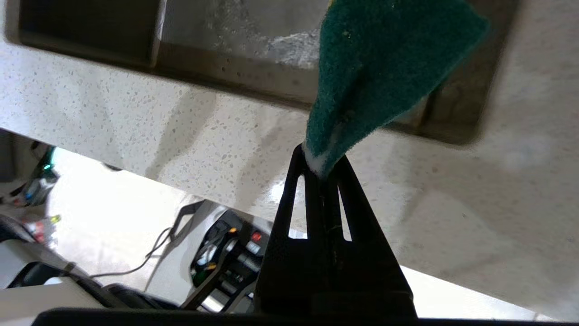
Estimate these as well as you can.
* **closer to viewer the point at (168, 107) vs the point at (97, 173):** The point at (168, 107)
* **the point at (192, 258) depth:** 1014 millimetres
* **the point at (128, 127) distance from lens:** 292 millimetres
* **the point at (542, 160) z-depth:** 196 millimetres
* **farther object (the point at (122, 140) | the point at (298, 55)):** The point at (298, 55)
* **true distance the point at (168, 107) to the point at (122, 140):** 66 millimetres
